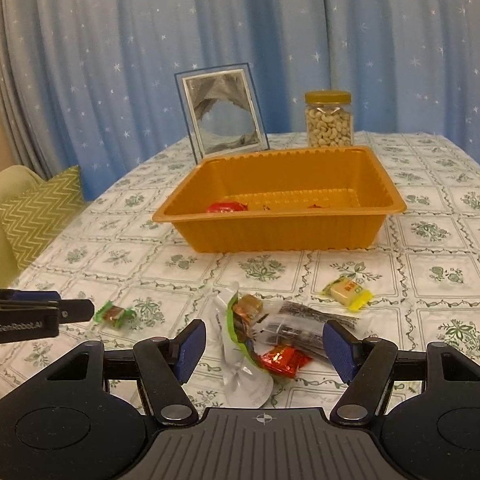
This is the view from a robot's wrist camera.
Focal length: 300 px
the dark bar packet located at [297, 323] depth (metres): 0.222
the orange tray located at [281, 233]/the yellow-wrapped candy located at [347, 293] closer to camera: yellow-wrapped candy
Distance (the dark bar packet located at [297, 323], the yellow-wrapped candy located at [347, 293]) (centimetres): 6.3
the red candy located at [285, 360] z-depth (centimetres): 19.7
